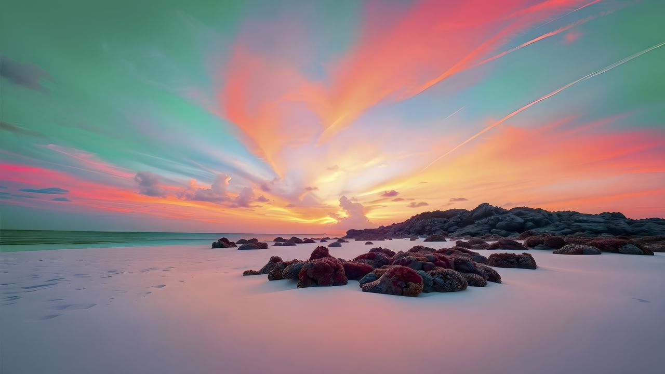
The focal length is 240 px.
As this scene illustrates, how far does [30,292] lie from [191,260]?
6.37 meters

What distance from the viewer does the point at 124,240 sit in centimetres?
3122

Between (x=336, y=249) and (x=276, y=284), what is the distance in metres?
13.7

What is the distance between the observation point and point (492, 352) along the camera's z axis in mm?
2688

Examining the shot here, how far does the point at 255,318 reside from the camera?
12.6 ft

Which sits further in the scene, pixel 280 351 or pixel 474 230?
pixel 474 230

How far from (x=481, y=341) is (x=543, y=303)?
2707 millimetres

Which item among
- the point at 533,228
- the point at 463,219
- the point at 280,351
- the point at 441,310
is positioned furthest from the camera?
the point at 463,219

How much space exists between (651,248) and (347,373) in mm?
22177

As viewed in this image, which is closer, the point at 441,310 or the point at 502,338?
the point at 502,338

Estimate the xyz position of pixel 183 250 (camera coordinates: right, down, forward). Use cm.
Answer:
(-1101, 469, 1780)

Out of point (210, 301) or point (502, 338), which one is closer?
point (502, 338)

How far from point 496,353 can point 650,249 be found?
17.9 meters

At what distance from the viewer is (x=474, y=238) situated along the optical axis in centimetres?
2814

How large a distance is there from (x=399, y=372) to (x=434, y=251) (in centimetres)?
950

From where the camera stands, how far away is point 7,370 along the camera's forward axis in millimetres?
2410

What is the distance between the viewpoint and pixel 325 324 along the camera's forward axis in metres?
3.58

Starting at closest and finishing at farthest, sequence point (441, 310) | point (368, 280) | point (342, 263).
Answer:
point (441, 310) < point (368, 280) < point (342, 263)

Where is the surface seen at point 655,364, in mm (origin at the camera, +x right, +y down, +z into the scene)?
(3249, 1782, 2426)

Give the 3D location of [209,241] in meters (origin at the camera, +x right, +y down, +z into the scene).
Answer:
(-19.37, 8.60, 37.91)

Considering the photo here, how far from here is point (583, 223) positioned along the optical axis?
2641 centimetres

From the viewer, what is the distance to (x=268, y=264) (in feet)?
28.0

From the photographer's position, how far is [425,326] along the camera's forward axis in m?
3.47
